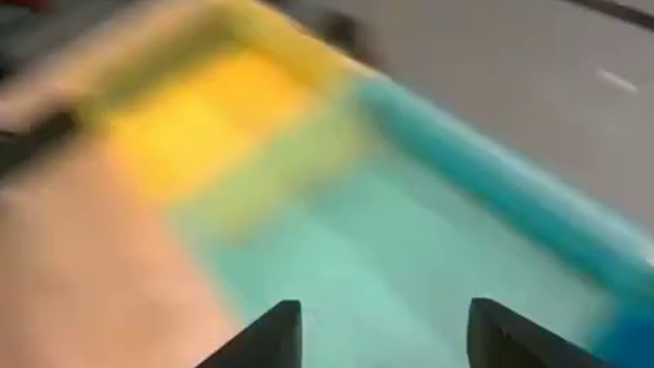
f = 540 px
How far off is the point at x=549, y=59 from whoever took this picture?
[A] 7339 millimetres [B] 775 millimetres [C] 1640 millimetres [D] 3469 millimetres
[C] 1640 millimetres
Estimate the true distance between the point at x=549, y=59 and the point at x=164, y=146.
[A] 1989 millimetres [B] 1420 millimetres
[B] 1420 millimetres
depth of the point at x=608, y=300
[A] 3061 millimetres [B] 312 millimetres [C] 1430 millimetres [D] 668 millimetres
[B] 312 millimetres
the depth at the point at x=164, y=146?
[A] 528 millimetres [B] 851 millimetres
[A] 528 millimetres
How far is the point at x=91, y=216 from where the picture was taken?
[A] 493 millimetres [B] 873 millimetres
[A] 493 millimetres
depth check: the point at x=71, y=268 beyond the point at x=347, y=251?
[A] Yes [B] No
[A] Yes
